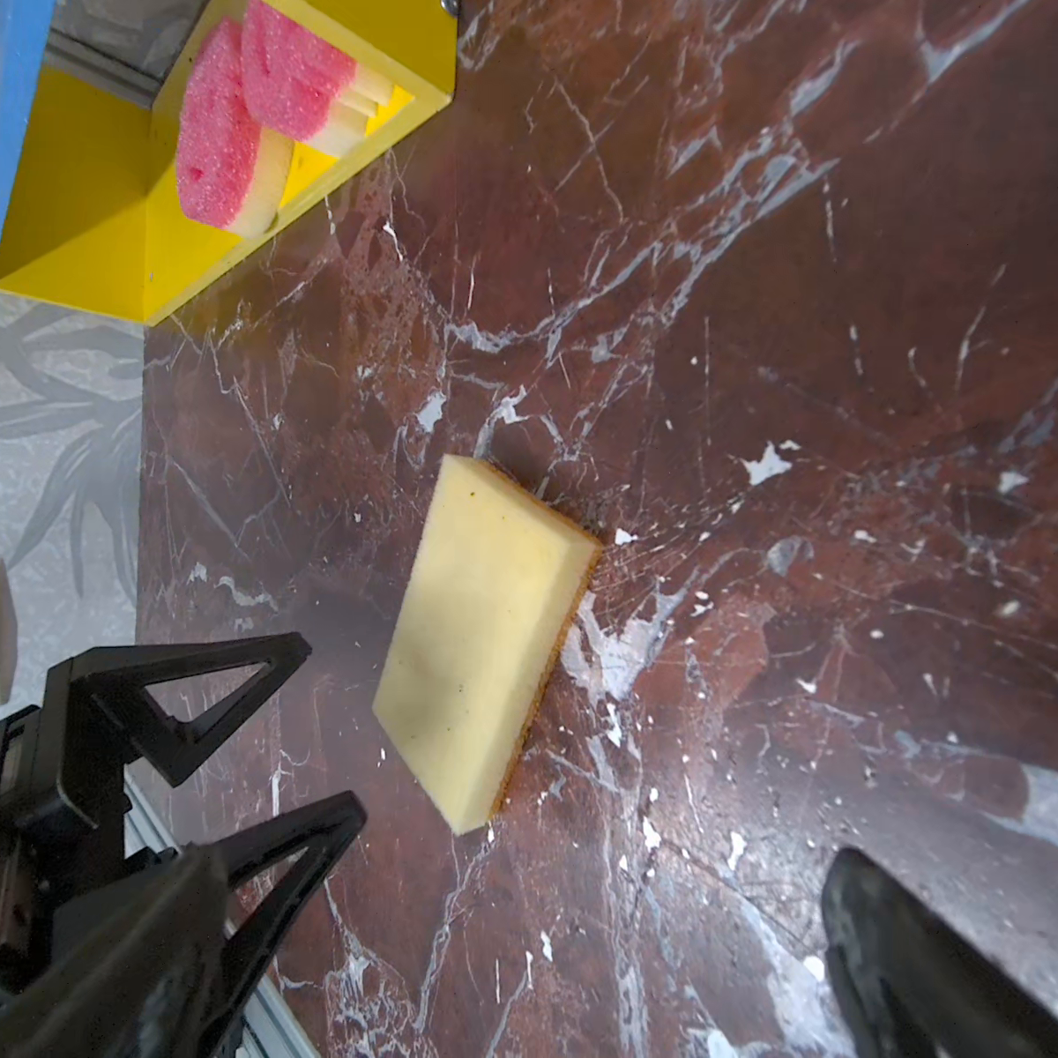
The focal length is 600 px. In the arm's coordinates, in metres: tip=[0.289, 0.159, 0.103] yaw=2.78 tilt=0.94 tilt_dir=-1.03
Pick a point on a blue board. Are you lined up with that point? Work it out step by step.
Blue board: pixel (6, 60)
Going straight down, the gripper lands at: (771, 748)
Error right in the picture ≈ -0.252 m
Error up in the picture ≈ 0.247 m
Picture right, in the arm's axes = (cos(yaw), sin(yaw)) = (cos(2.78), sin(2.78)) = (-0.935, 0.354)
Picture up, in the arm's axes = (-sin(yaw), cos(yaw)) = (-0.354, -0.935)
Move = error right × picture right + error up × picture up = -0.252 × (-0.935, 0.354) + 0.247 × (-0.354, -0.935) = (0.148, -0.320) m
Target = tip + move = (0.289, 0.159) + (0.148, -0.320) = (0.437, -0.161) m
Distance to move = √(0.148² + (-0.320)²) = 0.353 m
Lined up (within 0.02 m)? 0.353 ≥ 0.02, so no
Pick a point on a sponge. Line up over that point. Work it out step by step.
Sponge: pixel (506, 560)
Going straight down, the gripper lands at: (771, 748)
Error right in the picture ≈ -0.080 m
Error up in the picture ≈ 0.048 m
Picture right, in the arm's axes = (cos(yaw), sin(yaw)) = (cos(2.78), sin(2.78)) = (-0.935, 0.354)
Picture up, in the arm's axes = (-sin(yaw), cos(yaw)) = (-0.354, -0.935)
Move = error right × picture right + error up × picture up = -0.080 × (-0.935, 0.354) + 0.048 × (-0.354, -0.935) = (0.058, -0.073) m
Target = tip + move = (0.289, 0.159) + (0.058, -0.073) = (0.347, 0.086) m
Distance to move = √(0.058² + (-0.073)²) = 0.093 m
Already lined up (within 0.02 m)? 0.093 ≥ 0.02, so no
